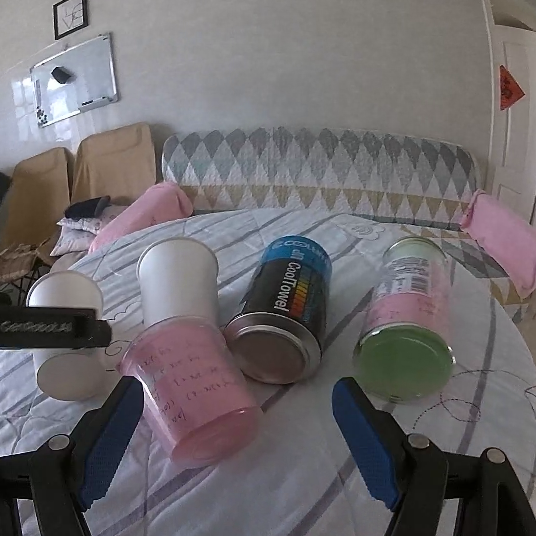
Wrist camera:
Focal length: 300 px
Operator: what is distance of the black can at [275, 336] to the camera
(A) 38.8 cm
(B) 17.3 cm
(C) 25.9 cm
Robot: B
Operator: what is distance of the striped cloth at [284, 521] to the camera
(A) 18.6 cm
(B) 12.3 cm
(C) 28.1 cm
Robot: B
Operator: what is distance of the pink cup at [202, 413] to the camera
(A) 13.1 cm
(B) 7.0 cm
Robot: A
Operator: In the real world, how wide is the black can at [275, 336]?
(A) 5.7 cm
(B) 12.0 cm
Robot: A
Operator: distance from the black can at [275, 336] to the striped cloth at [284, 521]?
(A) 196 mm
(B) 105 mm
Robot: B
